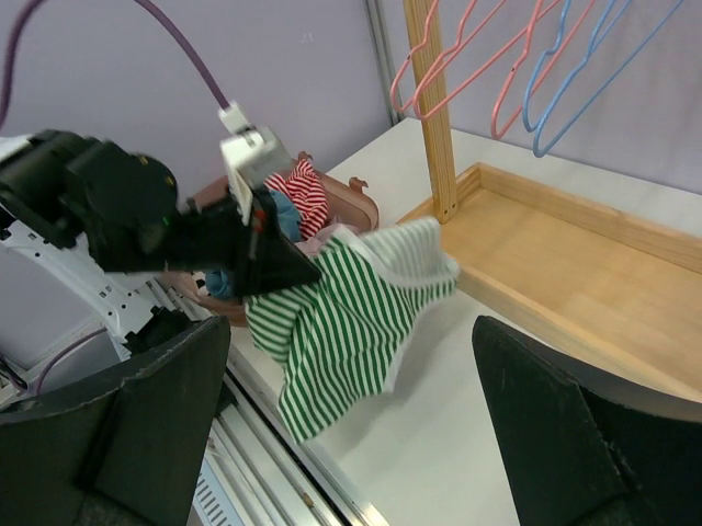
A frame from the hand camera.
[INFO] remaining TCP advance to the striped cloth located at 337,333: 16.3cm
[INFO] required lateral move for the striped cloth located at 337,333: left
